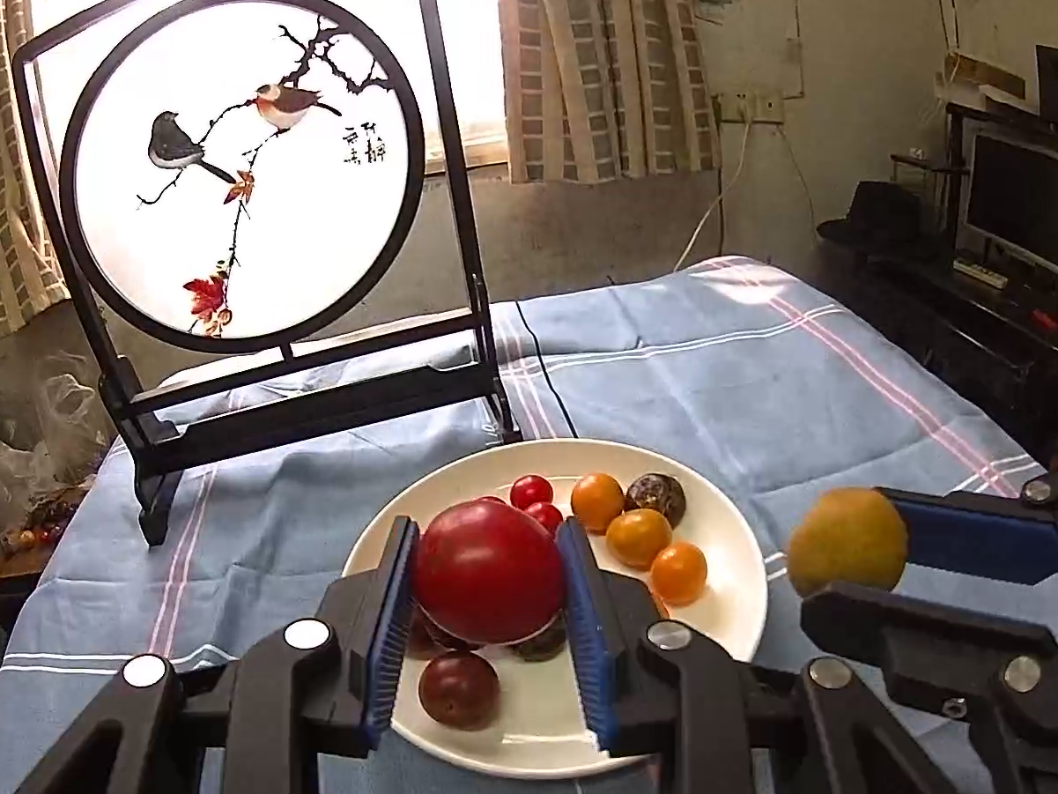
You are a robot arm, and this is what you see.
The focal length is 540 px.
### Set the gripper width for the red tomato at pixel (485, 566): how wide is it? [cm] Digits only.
2.9

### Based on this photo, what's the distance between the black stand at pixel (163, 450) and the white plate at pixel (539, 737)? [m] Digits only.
0.423

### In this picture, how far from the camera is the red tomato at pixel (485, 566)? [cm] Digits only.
10.0

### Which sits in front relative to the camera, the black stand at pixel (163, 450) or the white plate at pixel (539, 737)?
white plate

